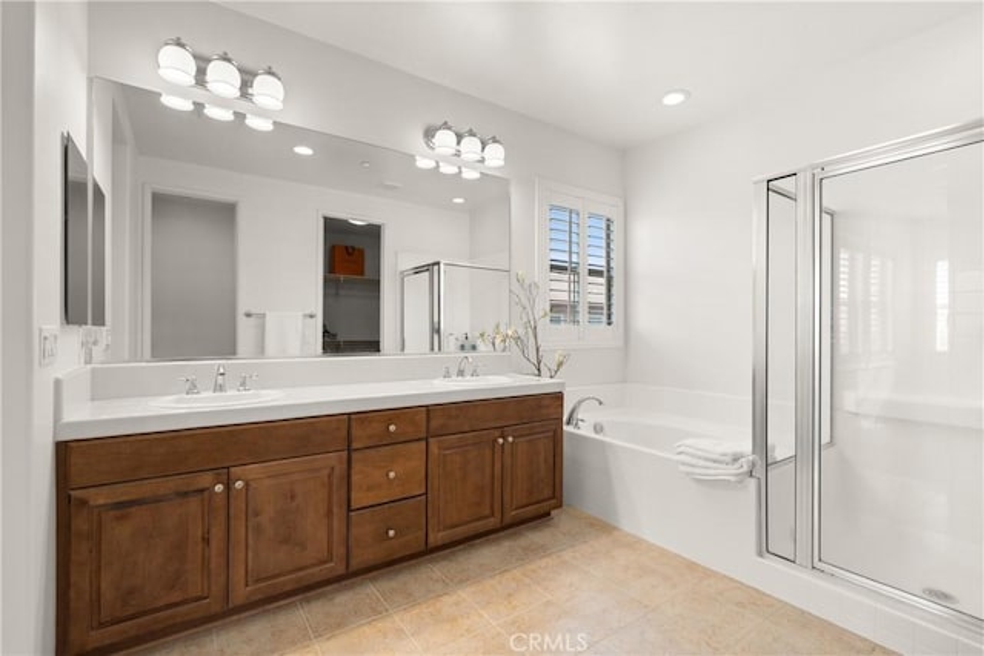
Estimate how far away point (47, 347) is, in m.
1.344
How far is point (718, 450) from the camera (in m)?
2.270
